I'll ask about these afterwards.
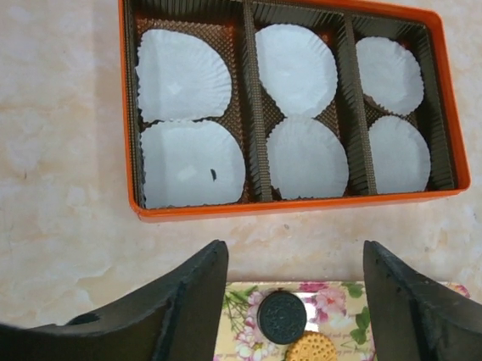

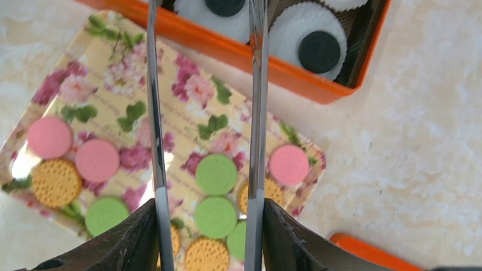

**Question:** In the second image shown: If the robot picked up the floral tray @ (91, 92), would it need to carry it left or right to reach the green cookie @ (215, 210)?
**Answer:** right

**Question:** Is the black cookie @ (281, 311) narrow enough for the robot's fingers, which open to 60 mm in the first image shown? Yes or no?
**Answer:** yes

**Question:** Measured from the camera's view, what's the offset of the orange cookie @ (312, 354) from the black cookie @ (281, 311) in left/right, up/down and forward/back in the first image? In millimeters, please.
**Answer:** right 27, down 40, forward 2

